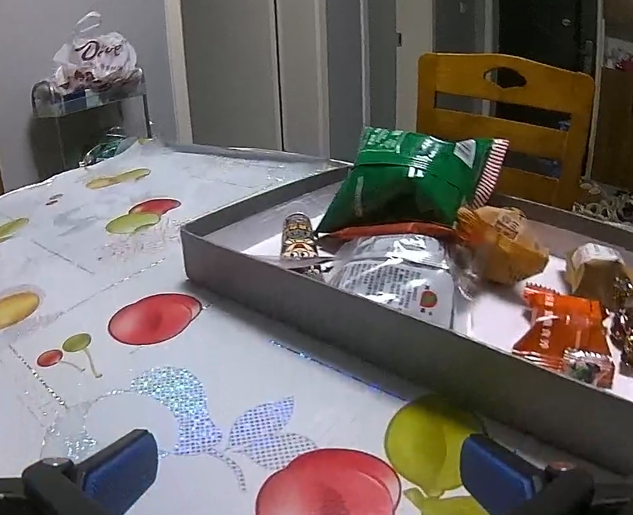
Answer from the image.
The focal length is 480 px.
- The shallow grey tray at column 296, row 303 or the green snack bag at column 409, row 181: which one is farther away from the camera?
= green snack bag
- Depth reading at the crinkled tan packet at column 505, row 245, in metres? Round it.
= 0.28
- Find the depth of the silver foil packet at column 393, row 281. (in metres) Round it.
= 0.26
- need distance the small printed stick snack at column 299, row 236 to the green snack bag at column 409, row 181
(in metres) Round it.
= 0.08
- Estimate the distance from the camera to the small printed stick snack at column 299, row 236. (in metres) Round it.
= 0.33
